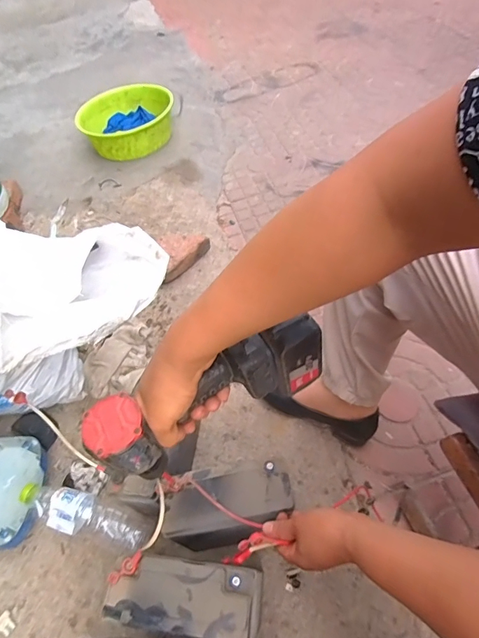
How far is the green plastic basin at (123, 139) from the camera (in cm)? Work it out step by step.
Endpoints: (74, 121), (172, 121)
Real size ~ 34.7 cm
Size in the image = 172 - 74 = 98 px
Focal length ~ 400 px
Distance from the camera = focal length * real size / size in the image = 400 * 34.7 / 98 = 141.6 cm
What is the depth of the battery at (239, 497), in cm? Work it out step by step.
Endpoints: (164, 519), (293, 494)
Real size ~ 19.4 cm
Size in the image = sqrt((293 - 164)**2 + (519 - 494)**2) = 131 px
Distance from the camera = focal length * real size / size in the image = 400 * 19.4 / 131 = 59.2 cm
